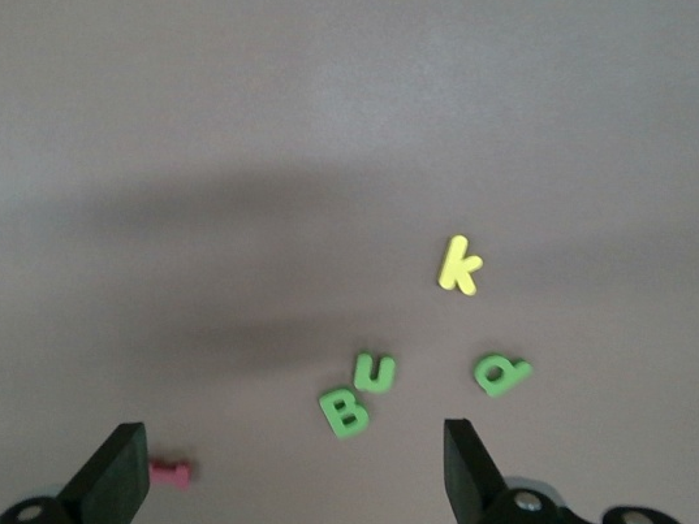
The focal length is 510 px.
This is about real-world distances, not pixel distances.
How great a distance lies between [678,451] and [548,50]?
0.907ft

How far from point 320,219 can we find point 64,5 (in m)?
0.189

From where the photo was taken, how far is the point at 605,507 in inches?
13.98

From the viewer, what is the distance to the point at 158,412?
32.8 centimetres

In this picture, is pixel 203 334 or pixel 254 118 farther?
pixel 203 334

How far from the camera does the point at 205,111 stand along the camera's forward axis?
0.940 ft

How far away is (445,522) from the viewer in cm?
35.4

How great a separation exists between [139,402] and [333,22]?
0.265 m

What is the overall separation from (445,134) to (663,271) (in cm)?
16.1

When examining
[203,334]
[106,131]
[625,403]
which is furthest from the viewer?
[625,403]

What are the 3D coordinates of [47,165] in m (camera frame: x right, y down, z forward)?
(-0.180, -0.057, 0.290)

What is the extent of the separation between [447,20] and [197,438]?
303 mm

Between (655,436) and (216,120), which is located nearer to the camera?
(216,120)

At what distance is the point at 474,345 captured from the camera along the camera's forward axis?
1.066ft

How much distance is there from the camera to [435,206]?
304mm

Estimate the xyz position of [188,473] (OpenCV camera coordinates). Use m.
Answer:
(-0.107, 0.140, 0.331)

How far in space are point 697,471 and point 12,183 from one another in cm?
47.9

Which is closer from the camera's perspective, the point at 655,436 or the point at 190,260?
the point at 190,260

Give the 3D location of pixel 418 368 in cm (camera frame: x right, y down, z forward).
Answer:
(4.4, 6.8, 32.7)

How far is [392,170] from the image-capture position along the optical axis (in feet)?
0.978

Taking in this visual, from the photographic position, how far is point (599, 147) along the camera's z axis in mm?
299

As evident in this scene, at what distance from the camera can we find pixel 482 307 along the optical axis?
1.048 feet

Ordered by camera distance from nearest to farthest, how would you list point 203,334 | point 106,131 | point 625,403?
point 106,131 → point 203,334 → point 625,403
